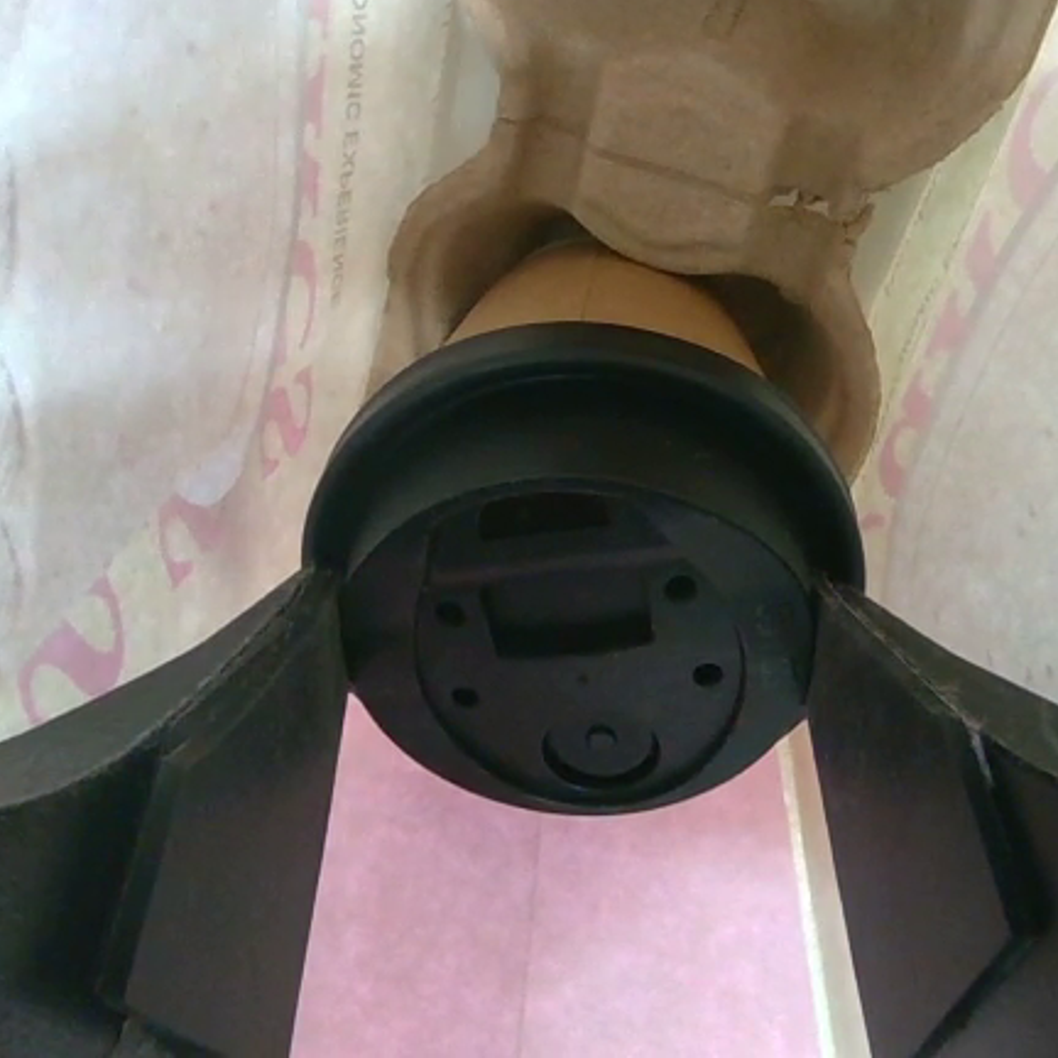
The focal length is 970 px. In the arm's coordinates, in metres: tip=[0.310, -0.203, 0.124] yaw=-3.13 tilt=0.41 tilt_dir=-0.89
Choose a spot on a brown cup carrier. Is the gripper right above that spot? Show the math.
Brown cup carrier: at (713, 116)
Going straight down, the gripper lands at: (578, 593)
Error right in the image ~ 0.007 m
Error up in the image ~ 0.058 m
Image right, in the arm's axes = (cos(yaw), sin(yaw)) = (cos(-3.13), sin(-3.13)) = (-1.000, -0.012)
Image up, in the arm's axes = (-sin(yaw), cos(yaw)) = (0.012, -1.000)
Move = error right * image right + error up * image up = 0.007 * (-1.000, -0.012) + 0.058 * (0.012, -1.000) = (-0.006, -0.058) m
New position = tip + move = (0.310, -0.203) + (-0.006, -0.058) = (0.304, -0.261) m
Distance to move = sqrt((-0.006)**2 + (-0.058)**2) = 0.058 m
Lined up (within 0.02 m)? 0.058 >= 0.02, so no
